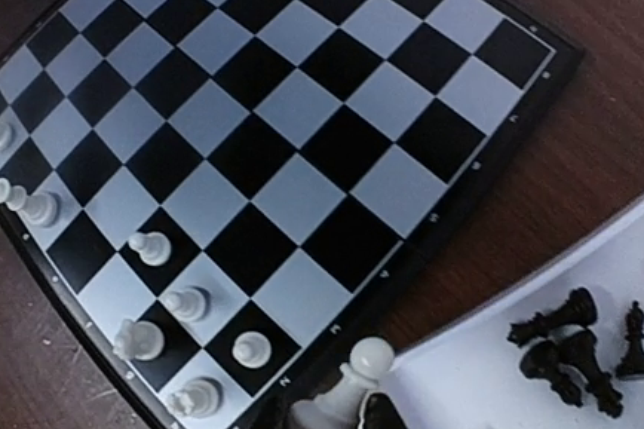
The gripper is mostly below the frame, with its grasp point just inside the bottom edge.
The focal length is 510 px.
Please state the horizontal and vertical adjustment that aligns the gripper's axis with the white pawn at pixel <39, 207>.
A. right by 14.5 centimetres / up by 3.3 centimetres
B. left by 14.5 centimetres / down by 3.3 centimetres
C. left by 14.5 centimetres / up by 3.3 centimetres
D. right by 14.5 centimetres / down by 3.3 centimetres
B

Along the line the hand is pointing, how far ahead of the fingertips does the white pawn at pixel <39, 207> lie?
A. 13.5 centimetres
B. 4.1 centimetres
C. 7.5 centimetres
A

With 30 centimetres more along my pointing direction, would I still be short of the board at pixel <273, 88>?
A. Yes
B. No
B

